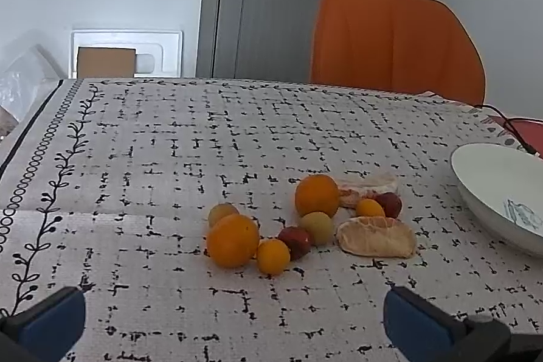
Q1. After rotating the image a quarter turn to the left, would the peeled citrus segment at pixel (368, 236) sit below or above the small orange at pixel (233, 239)?
A1. above

Q2. If the small orange at pixel (233, 239) were pushed straight toward the peeled citrus segment at pixel (368, 236), which way would it move from the camera's view, left or right?
A2. right

